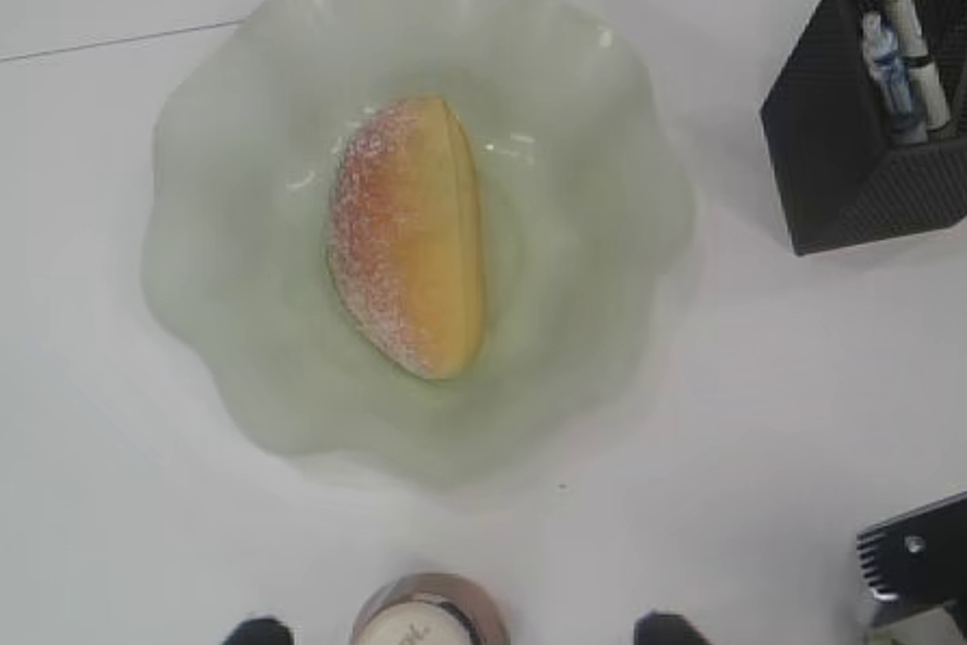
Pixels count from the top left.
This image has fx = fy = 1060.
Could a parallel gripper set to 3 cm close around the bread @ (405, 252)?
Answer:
no
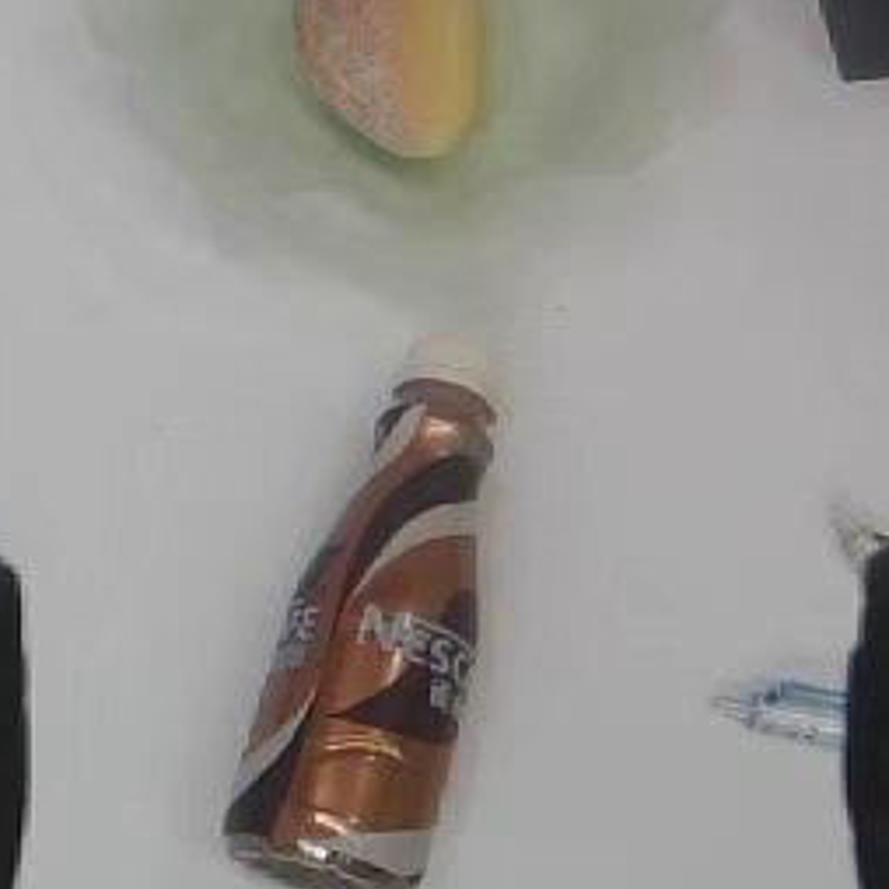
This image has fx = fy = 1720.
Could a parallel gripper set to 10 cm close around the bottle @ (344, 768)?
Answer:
yes
